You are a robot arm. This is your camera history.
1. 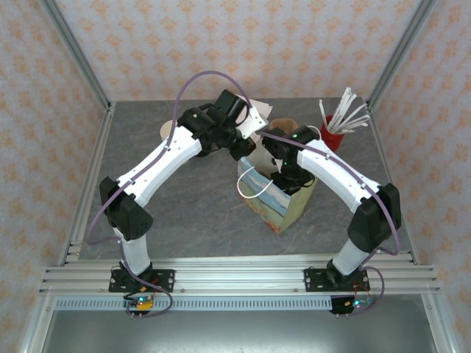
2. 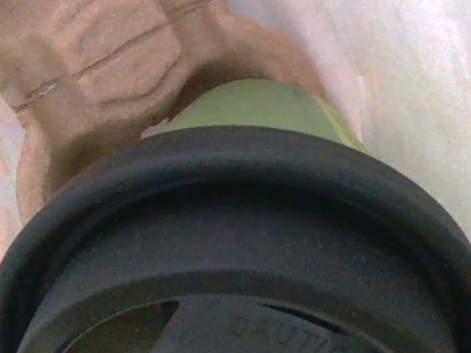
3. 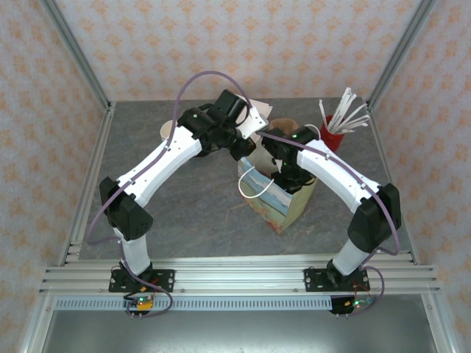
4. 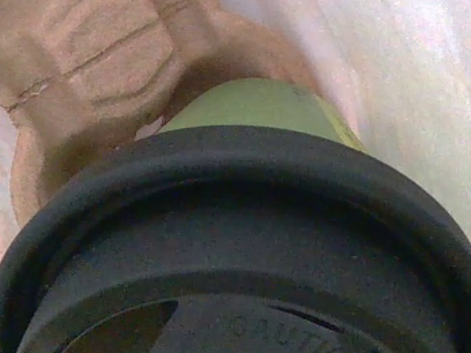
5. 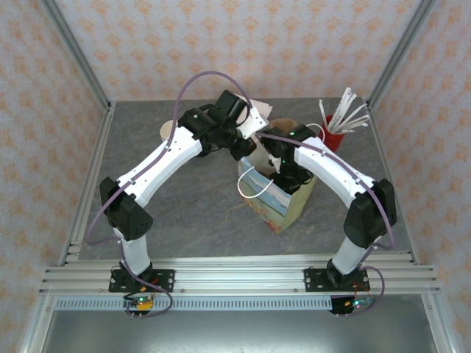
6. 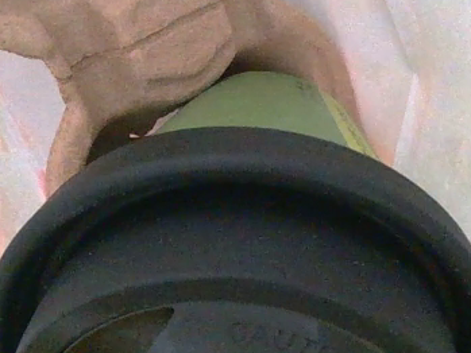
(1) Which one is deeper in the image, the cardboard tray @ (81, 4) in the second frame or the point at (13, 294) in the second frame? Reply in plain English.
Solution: The cardboard tray @ (81, 4) in the second frame, it's more distant.
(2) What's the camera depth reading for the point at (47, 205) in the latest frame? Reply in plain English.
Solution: It's 0.081 m away.
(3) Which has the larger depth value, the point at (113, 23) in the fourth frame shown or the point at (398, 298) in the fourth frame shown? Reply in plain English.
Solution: My answer is the point at (113, 23) in the fourth frame shown.
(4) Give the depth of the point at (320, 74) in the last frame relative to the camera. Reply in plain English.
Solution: Its depth is about 0.178 m.
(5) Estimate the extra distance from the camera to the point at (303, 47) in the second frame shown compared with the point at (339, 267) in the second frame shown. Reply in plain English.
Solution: 0.133 m.
